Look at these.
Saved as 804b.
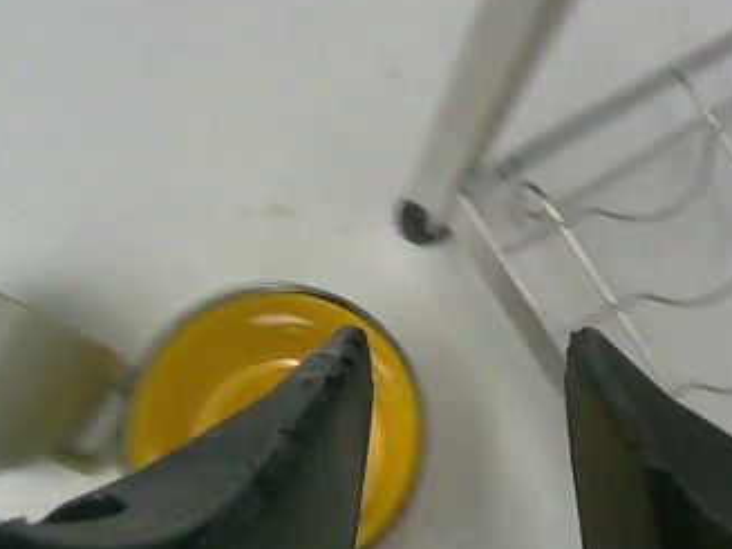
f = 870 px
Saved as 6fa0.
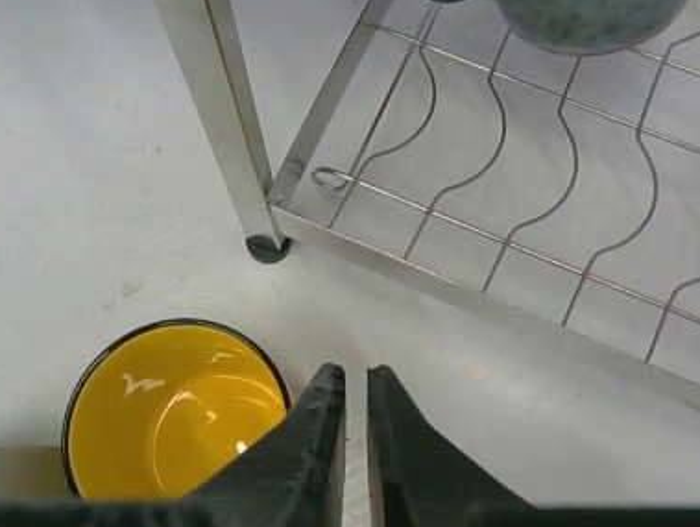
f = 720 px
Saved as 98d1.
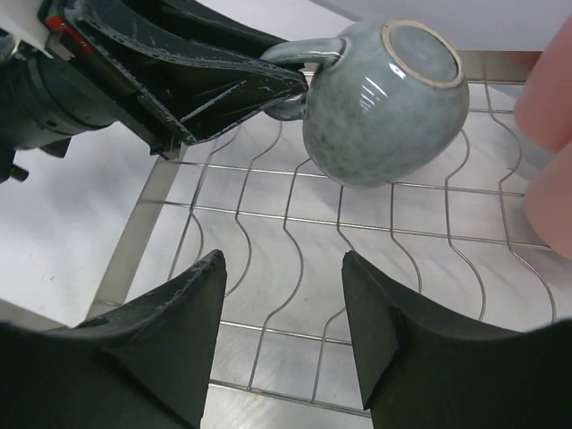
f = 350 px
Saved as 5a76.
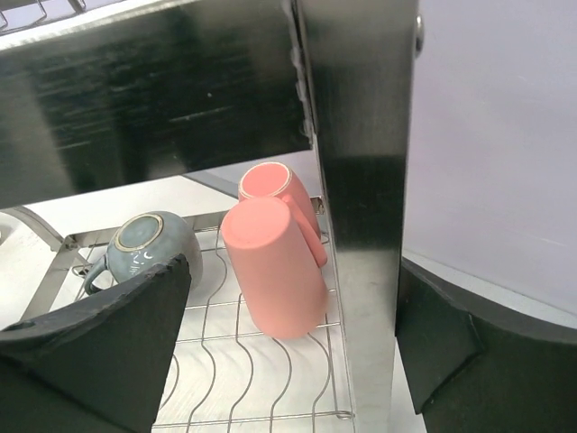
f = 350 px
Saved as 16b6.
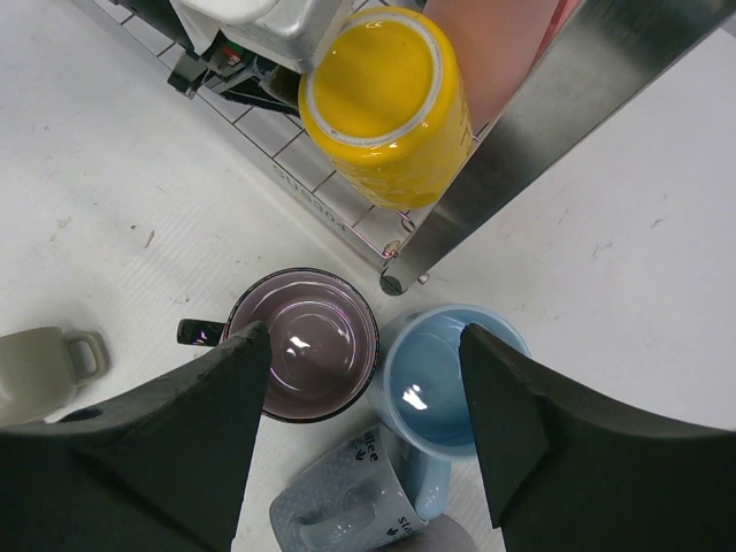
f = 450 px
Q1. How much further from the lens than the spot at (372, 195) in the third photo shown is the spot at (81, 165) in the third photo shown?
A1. 5.8 centimeters.

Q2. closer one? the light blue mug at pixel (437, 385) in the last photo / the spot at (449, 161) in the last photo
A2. The spot at (449, 161) in the last photo, by the look of it.

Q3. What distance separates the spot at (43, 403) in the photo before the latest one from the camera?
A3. I'd estimate 6.4 centimeters.

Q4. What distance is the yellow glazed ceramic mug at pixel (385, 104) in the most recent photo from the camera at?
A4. Maybe 22.1 centimeters.

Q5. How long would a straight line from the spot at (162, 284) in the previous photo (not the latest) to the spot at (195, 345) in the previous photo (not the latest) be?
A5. I'd say 33.7 centimeters.

